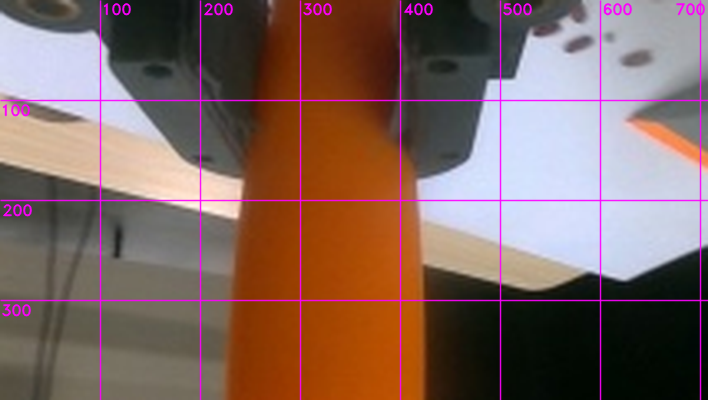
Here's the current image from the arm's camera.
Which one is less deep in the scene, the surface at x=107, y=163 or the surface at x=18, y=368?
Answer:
surface at x=107, y=163
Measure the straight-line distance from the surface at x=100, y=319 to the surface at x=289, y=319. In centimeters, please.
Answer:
148.0
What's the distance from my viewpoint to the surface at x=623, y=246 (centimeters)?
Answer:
63.5
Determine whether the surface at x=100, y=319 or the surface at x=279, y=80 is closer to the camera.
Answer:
surface at x=279, y=80
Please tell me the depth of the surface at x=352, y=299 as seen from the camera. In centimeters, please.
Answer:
8.5
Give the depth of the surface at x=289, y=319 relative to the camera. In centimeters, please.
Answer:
8.5
